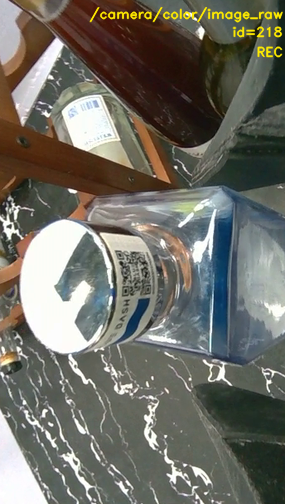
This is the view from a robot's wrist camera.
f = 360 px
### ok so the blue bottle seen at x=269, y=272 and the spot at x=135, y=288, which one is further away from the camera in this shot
The blue bottle seen at x=269, y=272

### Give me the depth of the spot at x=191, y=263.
About 11 cm

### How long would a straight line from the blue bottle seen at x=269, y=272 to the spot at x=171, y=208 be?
About 5 cm

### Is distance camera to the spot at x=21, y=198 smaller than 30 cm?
No

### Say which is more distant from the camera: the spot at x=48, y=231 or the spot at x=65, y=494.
The spot at x=65, y=494

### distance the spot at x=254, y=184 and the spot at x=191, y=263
About 5 cm

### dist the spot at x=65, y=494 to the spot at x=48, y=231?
About 58 cm

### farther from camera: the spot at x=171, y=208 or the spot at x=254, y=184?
The spot at x=254, y=184

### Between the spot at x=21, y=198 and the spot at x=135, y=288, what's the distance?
About 57 cm

